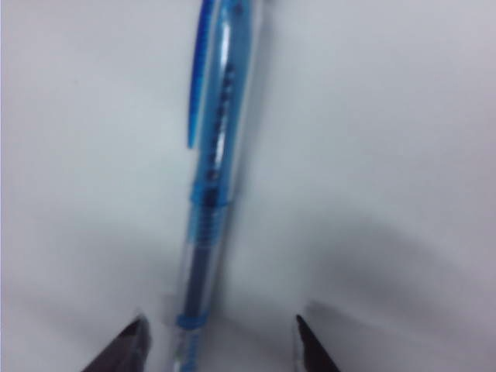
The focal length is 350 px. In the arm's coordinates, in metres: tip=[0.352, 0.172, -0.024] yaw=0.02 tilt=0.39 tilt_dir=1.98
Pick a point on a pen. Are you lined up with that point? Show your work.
Pen: at (222, 50)
Spot straight below the gripper: (234, 290)
Error right in the picture ~ 0.000 m
Error up in the picture ~ 0.070 m
Picture right, in the arm's axes = (cos(yaw), sin(yaw)) = (cos(0.02), sin(0.02)) = (1.000, 0.020)
Picture up, in the arm's axes = (-sin(yaw), cos(yaw)) = (-0.020, 1.000)
Move = error right * picture right + error up * picture up = 0.000 * (1.000, 0.020) + 0.070 * (-0.020, 1.000) = (-0.001, 0.070) m
Target = tip + move = (0.352, 0.172) + (-0.001, 0.070) = (0.351, 0.242) m
Distance to move = sqrt((-0.001)**2 + 0.070**2) = 0.070 m
Lined up (within 0.02 m)? 0.070 >= 0.02, so no
